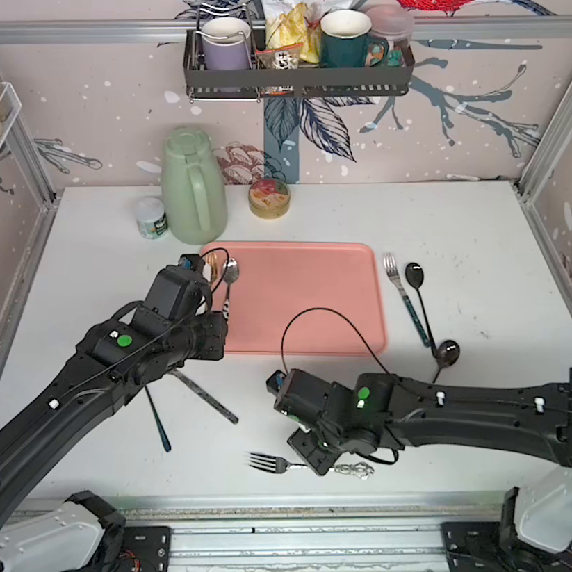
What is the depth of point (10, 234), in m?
1.17
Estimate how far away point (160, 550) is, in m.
0.74
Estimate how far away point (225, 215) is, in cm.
116.6
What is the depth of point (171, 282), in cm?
59.4
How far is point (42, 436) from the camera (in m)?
0.46
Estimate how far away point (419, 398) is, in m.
0.55
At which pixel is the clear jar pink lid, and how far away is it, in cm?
(393, 23), 86.3 cm
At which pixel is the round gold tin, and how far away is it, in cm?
(268, 198), 117.3 cm
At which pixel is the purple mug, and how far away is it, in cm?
(227, 39), 80.8 cm
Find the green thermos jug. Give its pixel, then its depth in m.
(194, 185), 0.958 m
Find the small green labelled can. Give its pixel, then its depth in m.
(152, 221), 1.109 m
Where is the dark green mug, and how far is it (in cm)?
(346, 41), 81.0 cm
